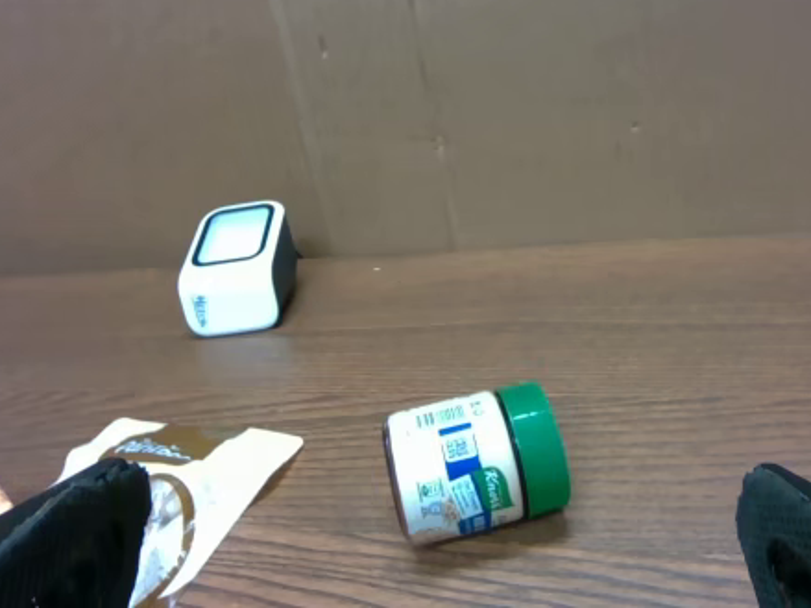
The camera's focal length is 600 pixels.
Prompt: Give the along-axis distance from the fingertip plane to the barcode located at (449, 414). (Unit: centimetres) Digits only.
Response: 16.9

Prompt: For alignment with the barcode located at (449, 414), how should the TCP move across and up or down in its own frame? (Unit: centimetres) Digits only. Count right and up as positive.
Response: (-0.3, -11.6)

